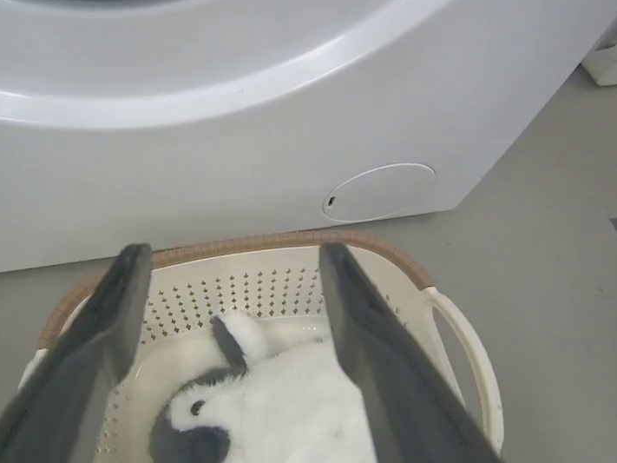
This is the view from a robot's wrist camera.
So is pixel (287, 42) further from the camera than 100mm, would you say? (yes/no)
yes

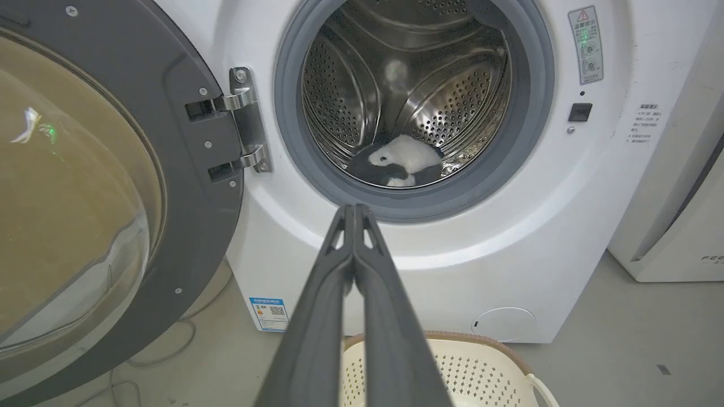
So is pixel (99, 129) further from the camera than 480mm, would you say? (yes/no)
no

